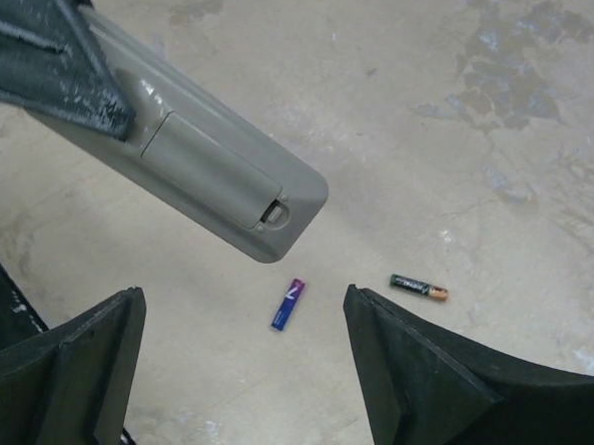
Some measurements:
- Suppose the gripper doesn't move. Would the bluish-purple battery near (298, 285) need to move left to come in line with it?
a: Yes b: No
- a
- which way does the bluish-purple battery near (298, 285) need to move to get to the gold-tipped battery near (401, 282)? left or right?
a: right b: left
- a
- Is the gripper's fingertip position short of the bluish-purple battery near (298, 285) after moving 0.06 m forward?
a: No b: Yes
- b
